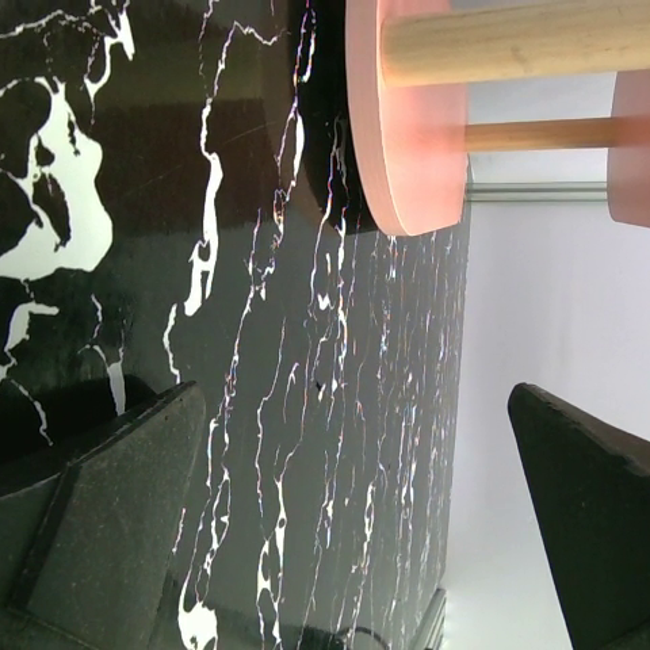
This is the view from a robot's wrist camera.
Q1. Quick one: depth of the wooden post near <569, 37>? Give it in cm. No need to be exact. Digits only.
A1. 21

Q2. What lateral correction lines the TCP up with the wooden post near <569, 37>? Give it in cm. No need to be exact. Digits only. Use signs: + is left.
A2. -8

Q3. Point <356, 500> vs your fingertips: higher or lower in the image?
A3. lower

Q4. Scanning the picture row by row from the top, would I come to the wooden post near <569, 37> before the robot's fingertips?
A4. yes

